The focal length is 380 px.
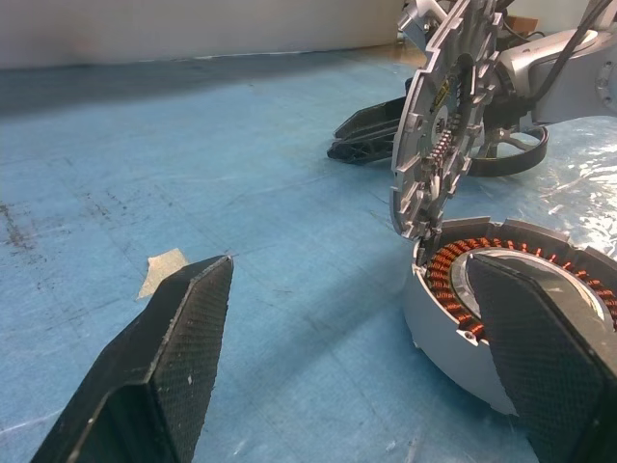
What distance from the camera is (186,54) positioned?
1.868ft

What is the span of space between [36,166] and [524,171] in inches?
15.69

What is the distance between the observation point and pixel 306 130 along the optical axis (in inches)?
14.73

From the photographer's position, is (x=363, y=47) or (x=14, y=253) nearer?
(x=14, y=253)

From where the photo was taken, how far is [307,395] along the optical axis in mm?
140

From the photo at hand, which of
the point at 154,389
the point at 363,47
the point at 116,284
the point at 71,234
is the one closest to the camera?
the point at 154,389

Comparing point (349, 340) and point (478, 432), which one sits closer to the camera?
point (478, 432)

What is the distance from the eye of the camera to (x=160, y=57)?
551 mm

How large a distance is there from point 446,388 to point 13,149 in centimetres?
35.4

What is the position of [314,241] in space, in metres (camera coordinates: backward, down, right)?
(-0.221, 0.004, 0.002)

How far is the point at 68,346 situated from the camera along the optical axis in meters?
0.151

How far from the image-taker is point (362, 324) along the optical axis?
0.557ft

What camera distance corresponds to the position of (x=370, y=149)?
0.998ft

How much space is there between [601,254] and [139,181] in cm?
27.5

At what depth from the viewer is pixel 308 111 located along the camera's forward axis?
424 millimetres

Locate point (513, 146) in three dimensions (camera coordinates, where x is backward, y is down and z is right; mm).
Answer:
(-356, -83, 189)

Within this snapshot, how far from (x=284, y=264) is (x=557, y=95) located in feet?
0.758

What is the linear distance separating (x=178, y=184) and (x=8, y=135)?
0.600ft

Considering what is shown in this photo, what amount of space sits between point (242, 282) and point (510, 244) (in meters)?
0.131

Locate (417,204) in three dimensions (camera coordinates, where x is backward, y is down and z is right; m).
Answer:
(-0.151, -0.012, 0.042)

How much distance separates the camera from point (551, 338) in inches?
2.73

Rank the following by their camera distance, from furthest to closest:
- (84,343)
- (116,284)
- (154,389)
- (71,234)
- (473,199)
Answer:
(473,199)
(71,234)
(116,284)
(84,343)
(154,389)

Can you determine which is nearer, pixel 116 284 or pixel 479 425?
pixel 479 425
